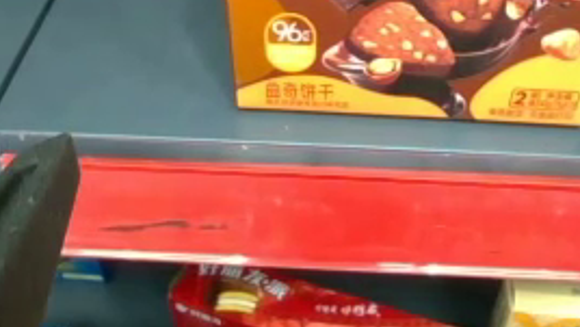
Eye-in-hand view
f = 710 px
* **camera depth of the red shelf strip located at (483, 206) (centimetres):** 27.8
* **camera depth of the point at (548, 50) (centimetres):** 26.4
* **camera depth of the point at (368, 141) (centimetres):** 27.9
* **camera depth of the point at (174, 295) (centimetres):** 61.2
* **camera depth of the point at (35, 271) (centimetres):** 10.2
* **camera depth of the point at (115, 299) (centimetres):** 72.8
